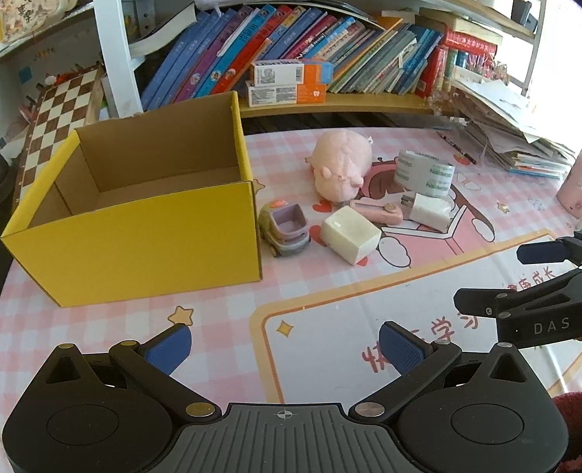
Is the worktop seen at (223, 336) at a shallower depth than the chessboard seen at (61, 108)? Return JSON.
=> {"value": true}
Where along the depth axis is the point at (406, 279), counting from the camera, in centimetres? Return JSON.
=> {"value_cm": 28.2}
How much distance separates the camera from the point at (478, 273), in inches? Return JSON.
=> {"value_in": 11.4}
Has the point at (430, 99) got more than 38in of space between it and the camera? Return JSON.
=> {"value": false}
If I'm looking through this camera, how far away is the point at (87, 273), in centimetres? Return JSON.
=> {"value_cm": 21.4}
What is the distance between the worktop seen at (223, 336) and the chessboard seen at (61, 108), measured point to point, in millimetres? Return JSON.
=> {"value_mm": 475}
